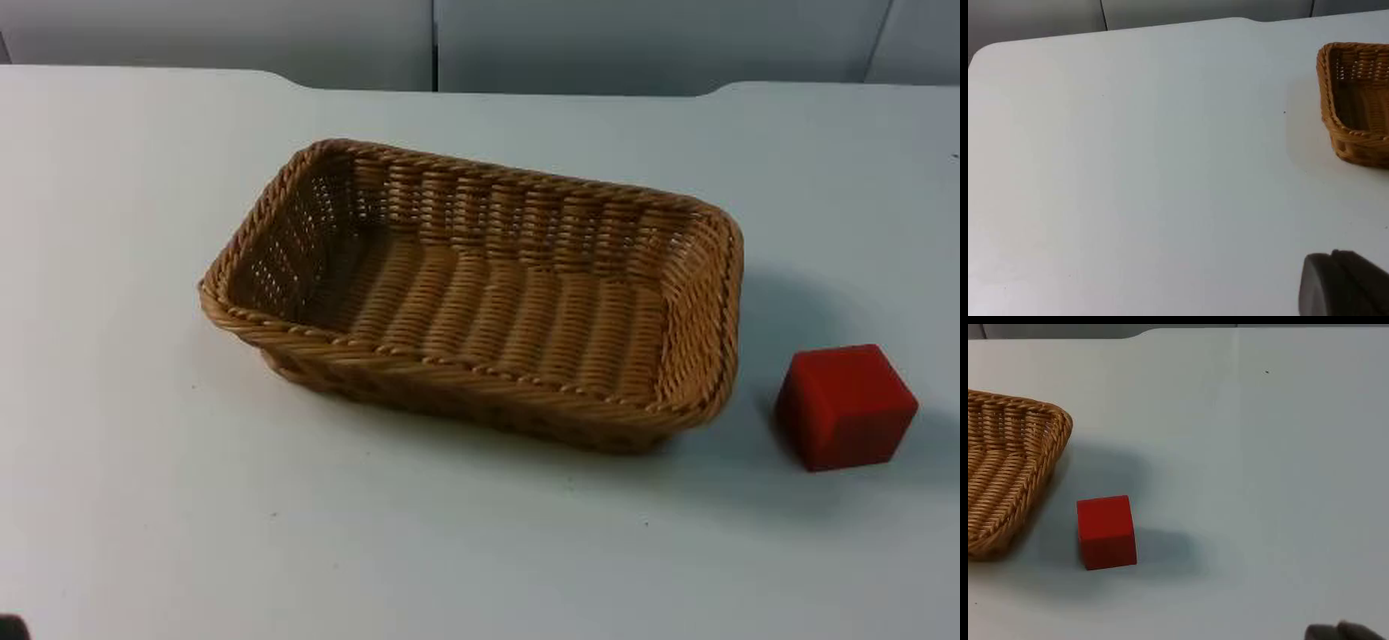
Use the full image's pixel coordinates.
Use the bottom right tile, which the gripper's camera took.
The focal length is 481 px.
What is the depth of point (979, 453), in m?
0.55
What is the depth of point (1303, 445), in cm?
56.1
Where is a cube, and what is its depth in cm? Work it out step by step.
Position in the image: (1107, 531)
Endpoints: (1101, 498), (1110, 567)
Span in the image = sqrt((1110 - 1101)^2 + (567 - 498)^2) = 70 px
Real span ≈ 6.6 cm
Distance from the camera = focal length * real span / span in the image = 481 * 6.6 / 70 = 45.4 cm
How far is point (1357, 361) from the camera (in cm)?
66.3
